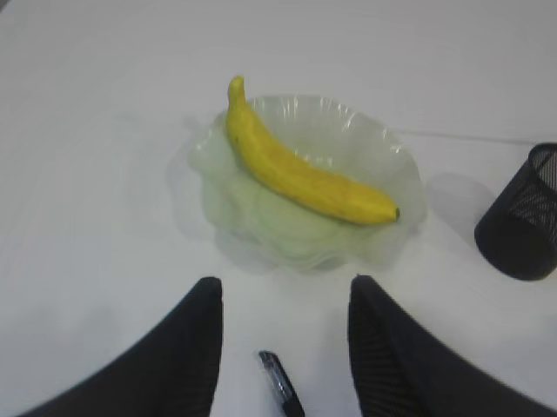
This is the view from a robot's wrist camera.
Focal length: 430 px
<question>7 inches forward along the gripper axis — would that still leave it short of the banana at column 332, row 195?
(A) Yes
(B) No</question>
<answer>A</answer>
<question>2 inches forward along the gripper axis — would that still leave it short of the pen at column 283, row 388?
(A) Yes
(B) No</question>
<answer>A</answer>
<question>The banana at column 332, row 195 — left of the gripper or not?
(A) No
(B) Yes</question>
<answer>A</answer>
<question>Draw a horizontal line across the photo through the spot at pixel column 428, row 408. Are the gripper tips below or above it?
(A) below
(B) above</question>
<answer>B</answer>
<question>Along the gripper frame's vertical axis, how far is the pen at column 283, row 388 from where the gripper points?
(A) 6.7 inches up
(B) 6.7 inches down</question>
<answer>B</answer>
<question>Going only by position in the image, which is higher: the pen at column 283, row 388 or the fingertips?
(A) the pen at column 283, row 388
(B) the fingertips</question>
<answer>B</answer>
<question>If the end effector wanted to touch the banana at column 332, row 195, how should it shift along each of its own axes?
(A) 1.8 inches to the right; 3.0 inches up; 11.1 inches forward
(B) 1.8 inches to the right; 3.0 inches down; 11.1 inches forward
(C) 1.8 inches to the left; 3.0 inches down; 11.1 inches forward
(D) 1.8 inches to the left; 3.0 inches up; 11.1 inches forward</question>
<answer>B</answer>
